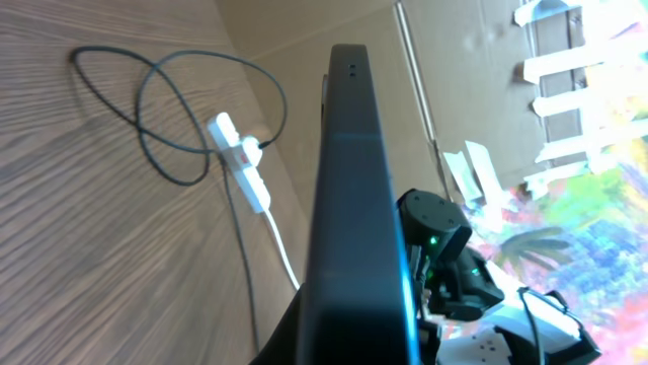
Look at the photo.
Measured from the camera, the point at (551, 88) is 35 inches away.
As for the point at (630, 187) and the point at (209, 56), the farther away is the point at (630, 187).
Of the point at (191, 217) and the point at (467, 20), the one farther from the camera is the point at (467, 20).
Along the camera's viewing axis, the point at (316, 47) is 35 inches out.
